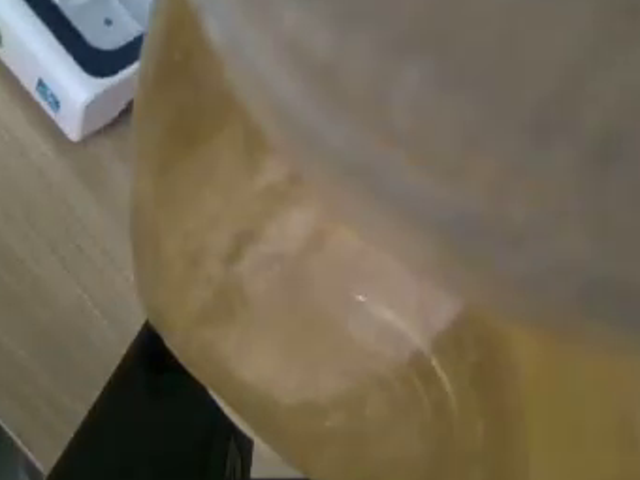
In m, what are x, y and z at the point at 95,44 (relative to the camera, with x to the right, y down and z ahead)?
(-0.117, -0.103, 0.329)

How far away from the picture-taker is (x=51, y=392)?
34.4 cm

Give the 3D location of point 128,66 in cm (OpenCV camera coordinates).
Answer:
(-9.9, -9.1, 33.0)

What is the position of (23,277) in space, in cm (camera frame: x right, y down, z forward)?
(-16.0, 2.0, 35.2)

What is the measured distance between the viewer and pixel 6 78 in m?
0.369

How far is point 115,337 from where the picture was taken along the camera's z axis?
361mm

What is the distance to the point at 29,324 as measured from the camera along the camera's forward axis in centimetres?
34.8

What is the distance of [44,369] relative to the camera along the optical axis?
0.346m

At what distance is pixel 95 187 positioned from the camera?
37.3 centimetres

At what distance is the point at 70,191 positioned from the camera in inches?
14.52

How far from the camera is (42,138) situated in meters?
0.369

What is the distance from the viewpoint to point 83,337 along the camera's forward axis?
0.355 meters
